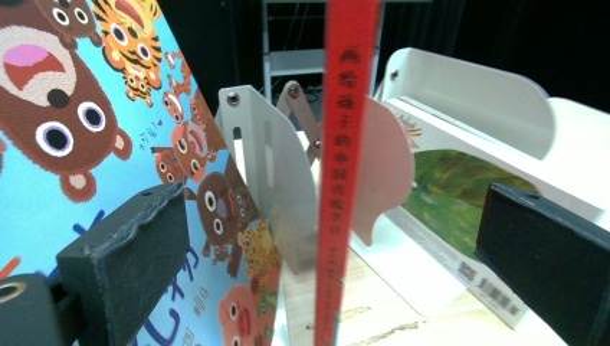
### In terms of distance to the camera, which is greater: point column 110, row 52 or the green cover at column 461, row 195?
The green cover at column 461, row 195

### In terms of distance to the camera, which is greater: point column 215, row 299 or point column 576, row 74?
Point column 576, row 74

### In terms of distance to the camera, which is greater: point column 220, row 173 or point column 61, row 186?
Point column 220, row 173

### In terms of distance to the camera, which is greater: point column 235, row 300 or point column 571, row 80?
Point column 571, row 80

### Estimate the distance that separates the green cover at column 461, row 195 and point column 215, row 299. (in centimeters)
~19.7 centimetres

